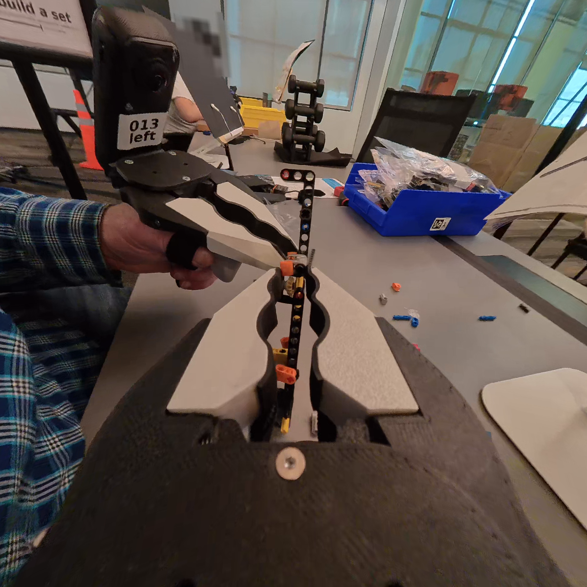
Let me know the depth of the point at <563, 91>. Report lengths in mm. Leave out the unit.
4138
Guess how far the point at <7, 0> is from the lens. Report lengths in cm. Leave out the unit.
34.5
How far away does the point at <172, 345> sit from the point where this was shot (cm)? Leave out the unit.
25.9
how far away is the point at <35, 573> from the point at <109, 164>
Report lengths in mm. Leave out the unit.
227
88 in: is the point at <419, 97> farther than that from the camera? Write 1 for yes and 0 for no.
0
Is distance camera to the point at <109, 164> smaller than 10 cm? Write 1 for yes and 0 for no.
0
